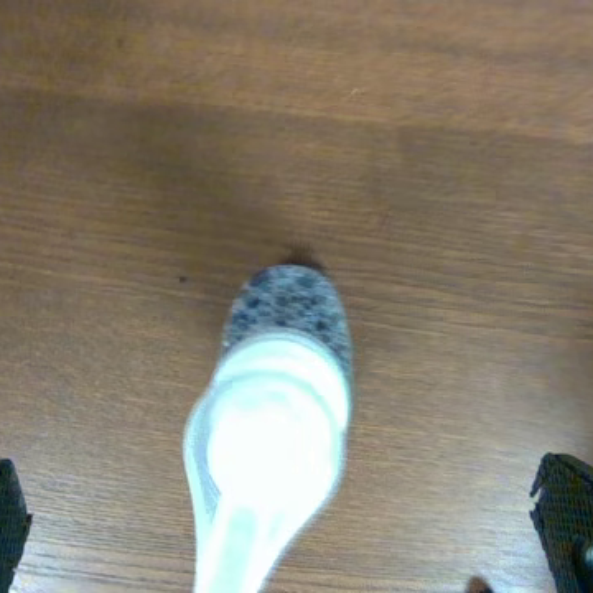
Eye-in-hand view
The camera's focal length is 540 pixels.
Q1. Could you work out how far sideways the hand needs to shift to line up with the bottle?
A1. left by 0.4 centimeters

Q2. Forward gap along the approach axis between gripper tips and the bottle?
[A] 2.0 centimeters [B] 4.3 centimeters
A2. [A]

